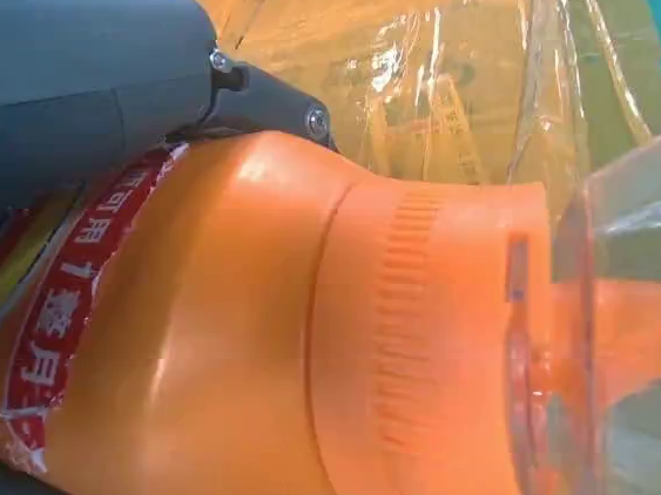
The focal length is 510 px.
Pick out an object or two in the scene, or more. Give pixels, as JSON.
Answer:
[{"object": "orange bottle", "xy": [284, 340]}]

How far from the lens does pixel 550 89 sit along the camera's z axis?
182 mm

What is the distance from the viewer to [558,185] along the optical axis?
0.154 m

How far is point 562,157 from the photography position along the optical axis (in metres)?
0.161

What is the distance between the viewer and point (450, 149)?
17.6 centimetres

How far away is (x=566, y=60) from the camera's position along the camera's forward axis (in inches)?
7.48
